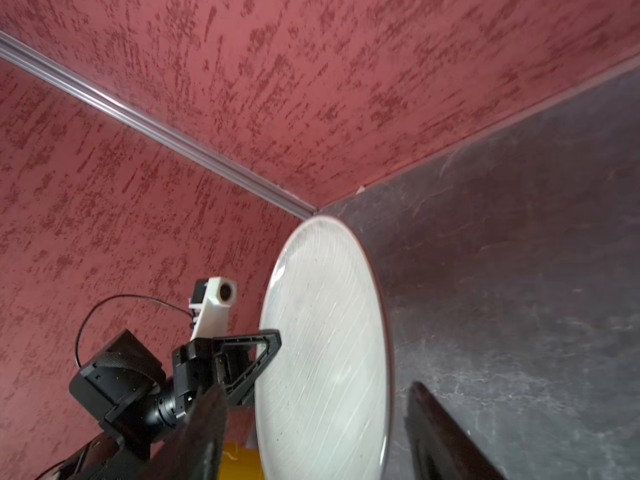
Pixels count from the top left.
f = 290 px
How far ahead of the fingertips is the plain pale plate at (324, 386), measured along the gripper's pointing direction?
3.4in.
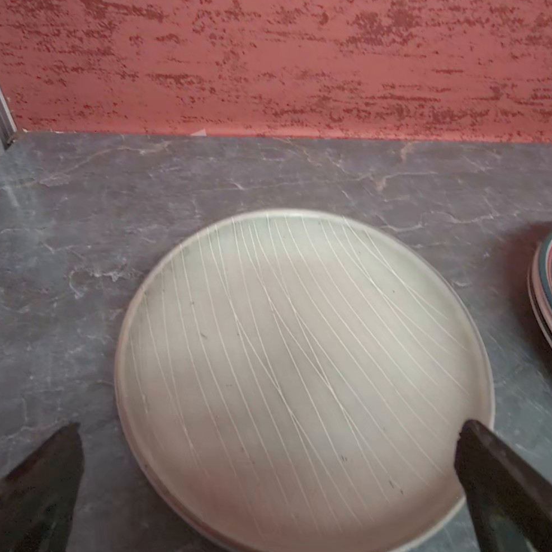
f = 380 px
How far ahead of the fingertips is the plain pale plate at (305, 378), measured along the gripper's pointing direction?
3.7in.
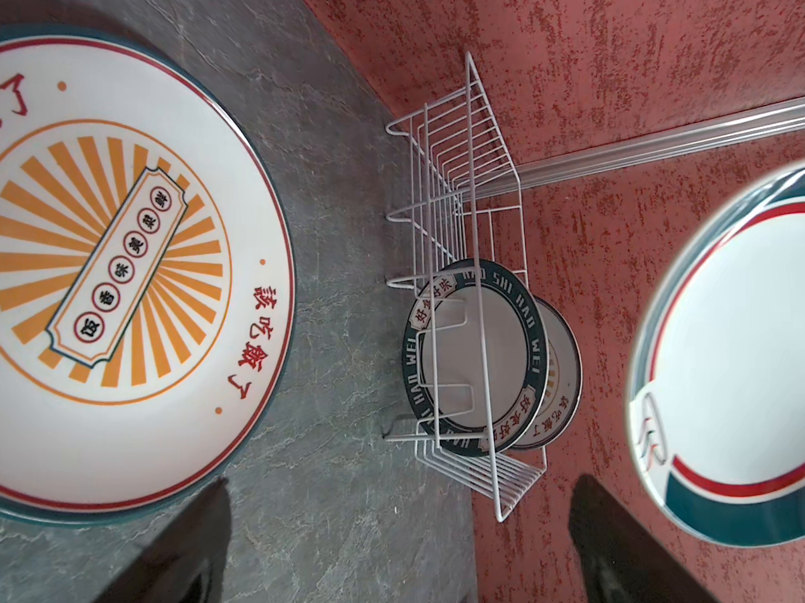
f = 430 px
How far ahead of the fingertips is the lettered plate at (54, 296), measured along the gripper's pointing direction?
3.6in.
